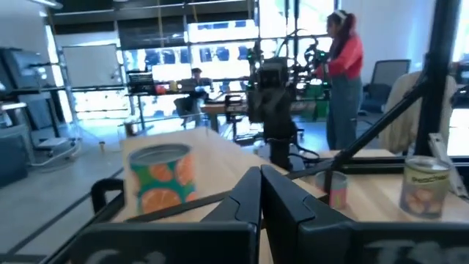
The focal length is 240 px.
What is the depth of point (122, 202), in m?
0.536
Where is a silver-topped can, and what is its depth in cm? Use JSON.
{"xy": [426, 182], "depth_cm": 42.2}
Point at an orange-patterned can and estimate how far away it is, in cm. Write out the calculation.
Position in the image: (160, 162)
Opposite edges: (135, 182), (193, 172)
Span in the image = sqrt((193 - 135)^2 + (182 - 172)^2) = 59 px
True span ≈ 5.6 cm
Distance from the camera = focal length * true span / span in the image = 240 * 5.6 / 59 = 22.8 cm
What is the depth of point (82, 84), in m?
4.162
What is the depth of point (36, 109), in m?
3.539
